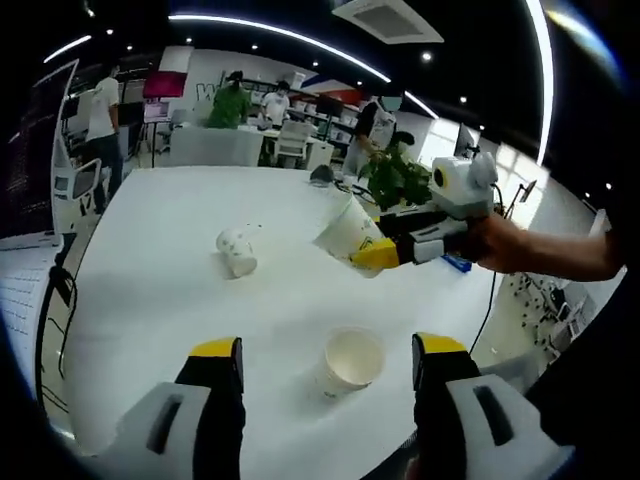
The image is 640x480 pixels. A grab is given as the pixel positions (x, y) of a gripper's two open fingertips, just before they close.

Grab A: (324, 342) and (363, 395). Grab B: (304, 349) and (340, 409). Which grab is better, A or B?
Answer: A

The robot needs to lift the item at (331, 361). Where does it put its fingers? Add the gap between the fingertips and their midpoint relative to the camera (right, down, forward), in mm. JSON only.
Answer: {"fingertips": [[319, 343], [372, 387]], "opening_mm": 90, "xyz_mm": [26, 158, 230]}

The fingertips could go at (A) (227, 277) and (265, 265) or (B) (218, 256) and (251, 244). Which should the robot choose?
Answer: B

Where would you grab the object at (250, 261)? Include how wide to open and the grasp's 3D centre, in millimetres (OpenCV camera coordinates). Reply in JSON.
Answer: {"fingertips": [[217, 255], [253, 247]], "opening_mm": 83, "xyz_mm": [-182, 24, 408]}

